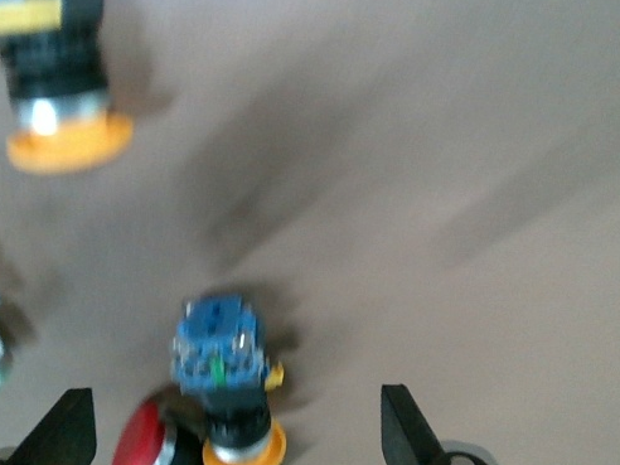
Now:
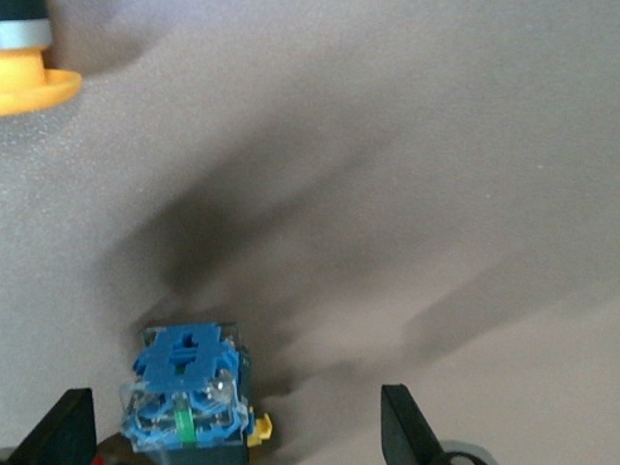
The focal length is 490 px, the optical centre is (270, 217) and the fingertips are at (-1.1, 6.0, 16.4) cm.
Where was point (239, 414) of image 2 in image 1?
[257, 362]
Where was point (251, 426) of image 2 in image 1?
[267, 372]
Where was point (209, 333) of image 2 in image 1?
[233, 302]
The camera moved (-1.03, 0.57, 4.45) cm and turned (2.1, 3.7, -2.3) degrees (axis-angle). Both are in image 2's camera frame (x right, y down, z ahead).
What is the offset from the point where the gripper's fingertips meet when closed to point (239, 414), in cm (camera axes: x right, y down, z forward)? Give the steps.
In image 1: (257, 362)
Lens distortion: small
Without the rotation = (257, 362) rotated by (-2.1, -3.7, 2.3) degrees = (219, 381)
Disparity in y = 381 - 414 = -33 px
Pixels from centre = 381 - 217 = 164 px
Depth = (focal length * move down - pixels from centre * move ahead) / disparity = (490 * 0.57 - 164 * 4.45) / (-33) = (279.3 - 729.8) / (-33) = -450.5 / (-33) = 13.7 cm
Right of the camera = (x - centre x) * depth / focal length = (239 - 270) * 13.7 / 490 = -0.9 cm
Down from the camera = (y - centre y) * depth / focal length = (414 - 217) * 13.7 / 490 = 5.5 cm
Offset = (right, down, depth) - fingertips = (-0.9, 5.5, 13.7) - (-1.1, 6.0, 16.4) = (0.2, -0.5, -2.7) cm
Is that point where the fingertips would close? maybe
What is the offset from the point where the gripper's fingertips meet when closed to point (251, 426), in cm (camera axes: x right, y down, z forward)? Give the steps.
In image 1: (267, 372)
Lens distortion: small
Without the rotation = (267, 372) rotated by (-2.1, -3.7, 2.3) degrees = (228, 392)
Disparity in y = 392 - 426 = -34 px
Pixels from centre = 392 - 217 = 175 px
Depth = (focal length * move down - pixels from centre * move ahead) / disparity = (490 * 0.57 - 175 * 4.45) / (-34) = (279.3 - 778.75) / (-34) = -499.45 / (-34) = 14.7 cm
Right of the camera = (x - centre x) * depth / focal length = (251 - 270) * 14.7 / 490 = -0.6 cm
Down from the camera = (y - centre y) * depth / focal length = (426 - 217) * 14.7 / 490 = 6.3 cm
Offset = (right, down, depth) - fingertips = (-0.6, 6.3, 14.7) - (-1.1, 6.0, 16.4) = (0.5, 0.3, -1.7) cm
Is that point where the fingertips would close? yes
